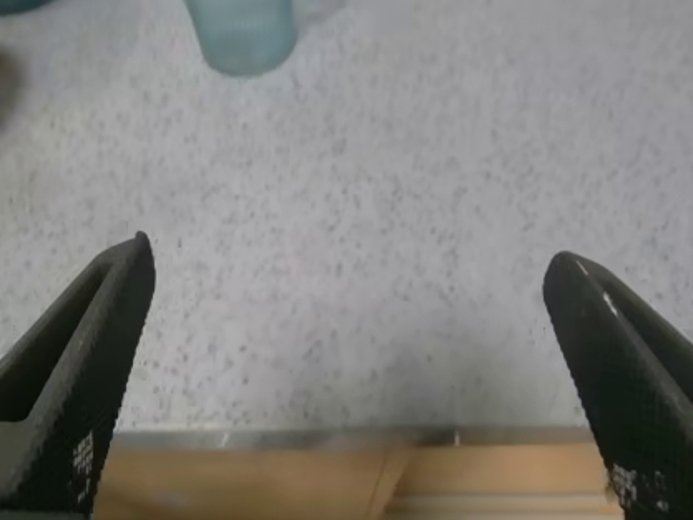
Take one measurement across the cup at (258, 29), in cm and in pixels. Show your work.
Actual size ~ 7.3 cm
Opposite edges: (195, 29), (296, 29)
Size in the image = 296 - 195 = 101 px
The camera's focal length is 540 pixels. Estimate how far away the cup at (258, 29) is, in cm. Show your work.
Distance = focal length * actual size / size in the image = 540 * 7.3 / 101 = 39.0 cm
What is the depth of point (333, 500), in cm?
25.7
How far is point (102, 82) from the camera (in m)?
0.412
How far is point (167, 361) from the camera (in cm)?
29.1
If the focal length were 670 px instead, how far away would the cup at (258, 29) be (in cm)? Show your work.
Distance = focal length * actual size / size in the image = 670 * 7.3 / 101 = 48.4 cm
